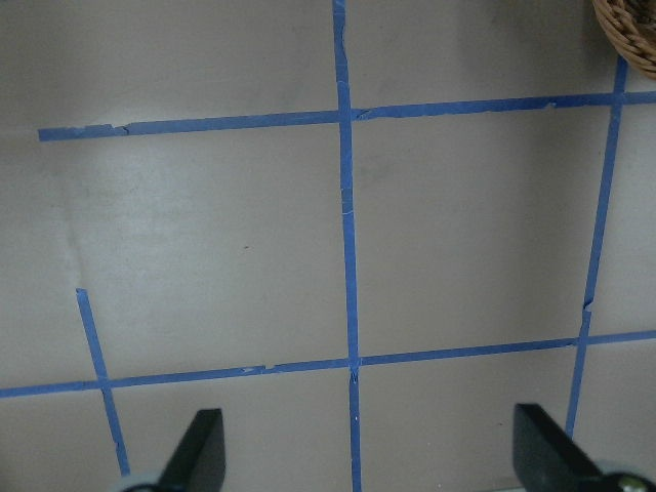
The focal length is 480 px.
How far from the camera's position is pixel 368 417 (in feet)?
1.651

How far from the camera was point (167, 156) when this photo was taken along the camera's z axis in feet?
1.302

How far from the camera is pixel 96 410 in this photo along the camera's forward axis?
18.74 inches

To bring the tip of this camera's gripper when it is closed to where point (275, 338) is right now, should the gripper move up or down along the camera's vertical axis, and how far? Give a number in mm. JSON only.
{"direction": "down", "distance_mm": 32}

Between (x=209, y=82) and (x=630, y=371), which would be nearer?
(x=209, y=82)

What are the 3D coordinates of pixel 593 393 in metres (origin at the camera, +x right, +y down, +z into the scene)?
(0.286, 0.159, 0.515)

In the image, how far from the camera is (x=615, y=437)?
1.769 ft

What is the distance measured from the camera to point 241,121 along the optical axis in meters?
0.391

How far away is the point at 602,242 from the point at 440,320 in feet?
0.558

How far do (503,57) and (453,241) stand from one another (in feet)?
0.528

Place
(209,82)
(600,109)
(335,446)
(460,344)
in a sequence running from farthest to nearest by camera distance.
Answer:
1. (335,446)
2. (460,344)
3. (600,109)
4. (209,82)

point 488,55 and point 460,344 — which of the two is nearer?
point 488,55

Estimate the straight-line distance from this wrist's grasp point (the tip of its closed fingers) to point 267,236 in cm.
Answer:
28.3

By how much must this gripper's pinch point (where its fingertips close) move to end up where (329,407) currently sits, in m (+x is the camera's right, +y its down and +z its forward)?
(-0.012, 0.110, 0.335)

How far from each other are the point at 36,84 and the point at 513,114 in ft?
1.271

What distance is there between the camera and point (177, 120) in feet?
1.271

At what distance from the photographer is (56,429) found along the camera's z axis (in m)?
0.481

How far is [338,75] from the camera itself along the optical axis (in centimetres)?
38.5

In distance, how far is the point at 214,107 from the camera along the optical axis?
38.6cm

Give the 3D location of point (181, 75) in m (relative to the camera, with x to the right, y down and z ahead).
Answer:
(-0.117, -0.135, 0.376)

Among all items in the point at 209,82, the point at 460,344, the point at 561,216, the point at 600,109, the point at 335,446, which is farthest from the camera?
the point at 335,446

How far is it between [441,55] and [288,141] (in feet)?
0.466

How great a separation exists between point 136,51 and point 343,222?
0.708 feet

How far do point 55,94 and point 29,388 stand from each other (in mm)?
284

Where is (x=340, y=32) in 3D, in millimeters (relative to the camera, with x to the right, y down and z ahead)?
(8, -168, 374)

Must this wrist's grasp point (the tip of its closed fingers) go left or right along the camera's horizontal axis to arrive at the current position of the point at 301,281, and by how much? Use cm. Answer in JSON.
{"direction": "left", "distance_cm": 3.8}
